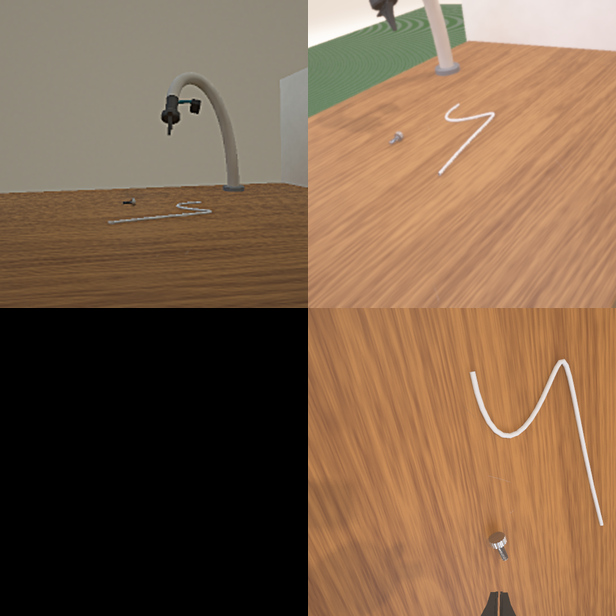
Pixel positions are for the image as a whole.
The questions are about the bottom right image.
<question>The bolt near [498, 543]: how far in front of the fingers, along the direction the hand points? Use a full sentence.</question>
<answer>Ignoring sideways offset, the bolt near [498, 543] is ahead of the fingertips along the gripper's axis by 9.8 inches.</answer>
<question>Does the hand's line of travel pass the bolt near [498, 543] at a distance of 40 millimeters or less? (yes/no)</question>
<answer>No</answer>
